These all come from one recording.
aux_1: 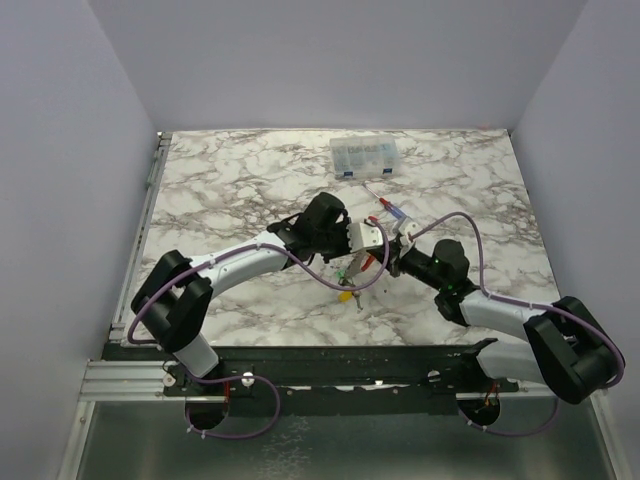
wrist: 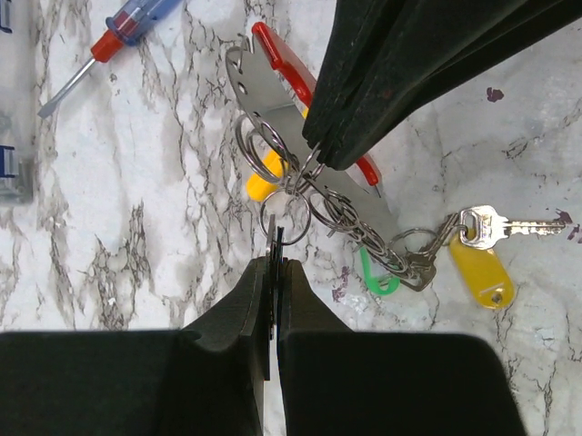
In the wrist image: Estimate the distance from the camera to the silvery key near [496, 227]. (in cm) 20.7
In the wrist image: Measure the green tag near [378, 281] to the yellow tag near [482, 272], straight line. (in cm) 6.1
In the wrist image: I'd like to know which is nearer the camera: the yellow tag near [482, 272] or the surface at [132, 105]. yellow tag near [482, 272]
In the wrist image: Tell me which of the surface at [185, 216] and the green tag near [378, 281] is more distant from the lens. surface at [185, 216]
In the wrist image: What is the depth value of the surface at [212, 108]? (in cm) 26.0
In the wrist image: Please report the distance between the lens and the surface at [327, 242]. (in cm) 24.0
